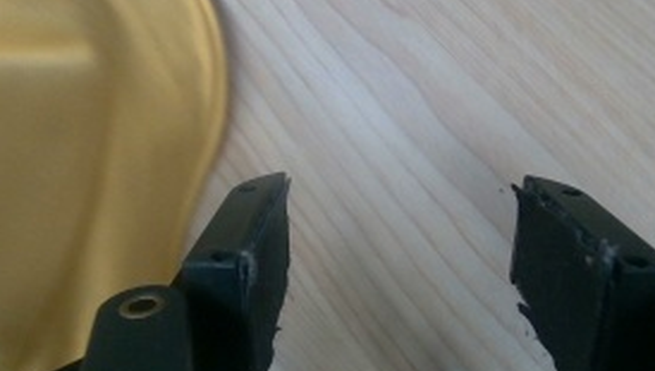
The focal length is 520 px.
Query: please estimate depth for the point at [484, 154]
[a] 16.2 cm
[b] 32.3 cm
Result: a
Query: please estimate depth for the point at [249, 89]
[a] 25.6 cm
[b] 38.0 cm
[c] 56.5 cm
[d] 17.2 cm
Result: d
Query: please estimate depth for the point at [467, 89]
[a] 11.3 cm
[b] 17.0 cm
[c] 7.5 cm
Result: b
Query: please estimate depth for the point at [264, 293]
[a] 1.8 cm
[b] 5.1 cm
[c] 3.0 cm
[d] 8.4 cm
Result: d
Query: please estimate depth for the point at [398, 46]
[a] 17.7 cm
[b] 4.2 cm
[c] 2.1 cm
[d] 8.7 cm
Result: a
